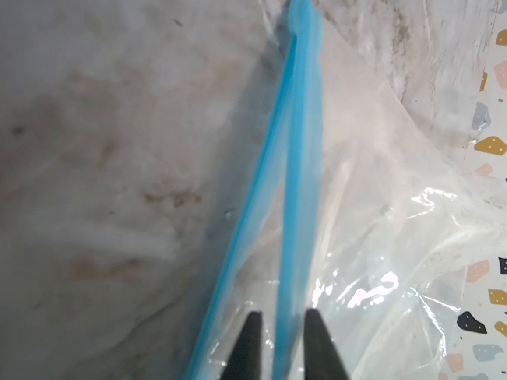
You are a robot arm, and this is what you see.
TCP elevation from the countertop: 16 mm
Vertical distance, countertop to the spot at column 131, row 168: 0 mm
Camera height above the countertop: 66 mm
